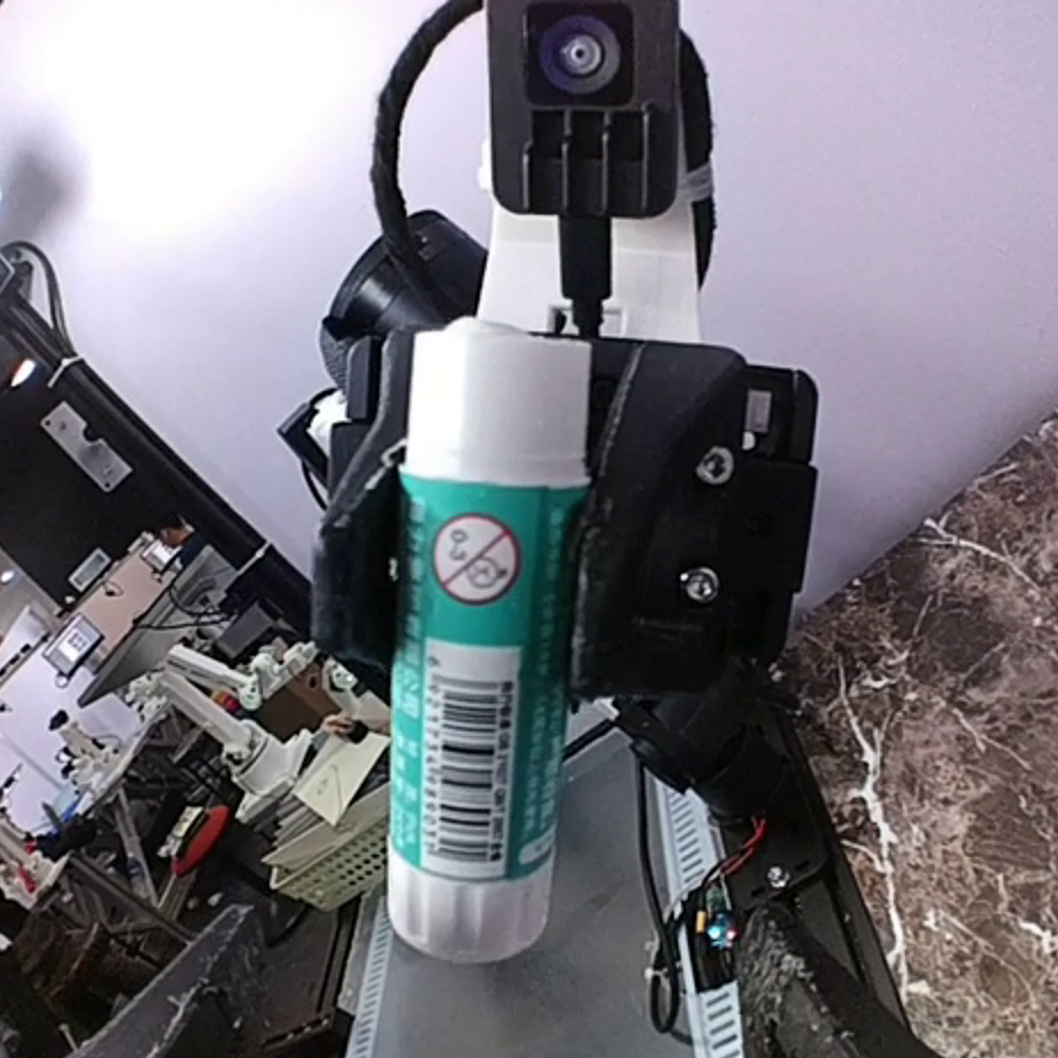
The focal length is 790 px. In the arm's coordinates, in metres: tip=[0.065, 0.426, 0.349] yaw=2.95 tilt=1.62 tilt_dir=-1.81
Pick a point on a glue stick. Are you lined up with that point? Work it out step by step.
Glue stick: pixel (492, 474)
Where the gripper would land if it went straight down: (502, 947)
Offset right in the image ≈ 0.038 m
Offset up in the image ≈ 0.014 m
Image right, in the arm's axes = (cos(yaw), sin(yaw)) = (cos(2.95), sin(2.95)) = (-0.982, 0.190)
Image up, in the arm's axes = (-sin(yaw), cos(yaw)) = (-0.190, -0.982)
Move = offset right × image right + offset up × image up = 0.038 × (-0.982, 0.190) + 0.014 × (-0.190, -0.982) = (-0.040, -0.007) m
Target = tip + move = (0.065, 0.426) + (-0.040, -0.007) = (0.025, 0.419) m
Length of the move = √((-0.040)² + (-0.007)²) = 0.041 m
Lined up (within 0.02 m)? 0.041 ≥ 0.02, so no
